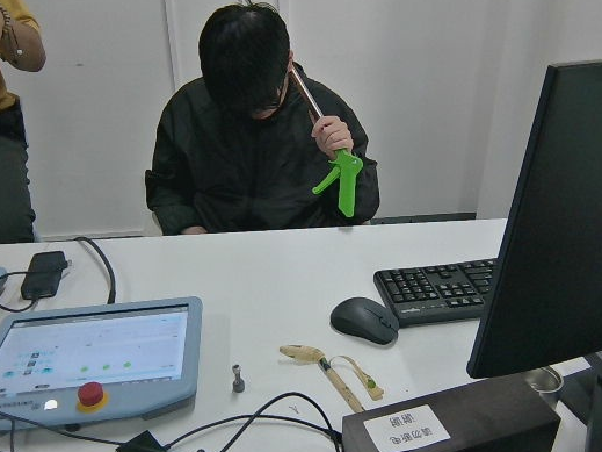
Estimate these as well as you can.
Moving the monitor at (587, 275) and the mouse only sideways so that one eclipses the other as seen from the camera, which gets eclipsed, the monitor or the mouse?
the mouse
Suppose the frame were flipped horizontally; would the monitor then be leftward of the mouse?
yes
To keep the monitor from colliding with the mouse, which sideways direction in the image should it not be moved, right or left?
left
If the camera fired its flash, would the monitor catch less of that light than the mouse?
no
